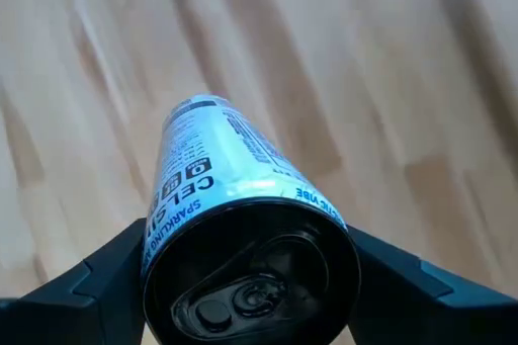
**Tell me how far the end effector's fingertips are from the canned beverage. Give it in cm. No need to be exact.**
My estimate: 3 cm.

